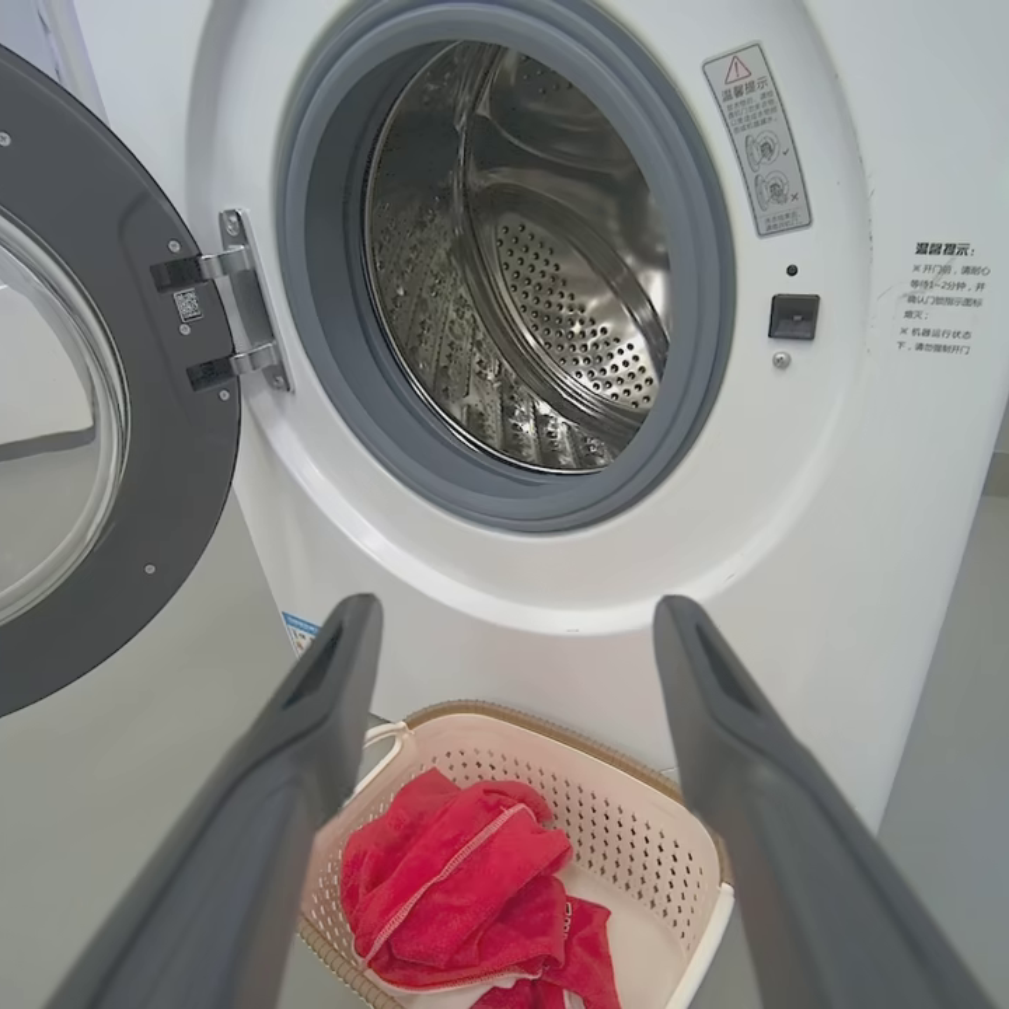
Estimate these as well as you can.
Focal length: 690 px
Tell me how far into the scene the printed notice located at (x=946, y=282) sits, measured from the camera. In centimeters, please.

27.2 cm.

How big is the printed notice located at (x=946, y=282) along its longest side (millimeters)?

44 mm.

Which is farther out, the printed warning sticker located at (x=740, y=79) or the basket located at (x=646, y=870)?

The basket.

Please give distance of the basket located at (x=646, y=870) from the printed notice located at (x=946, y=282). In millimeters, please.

426 mm.

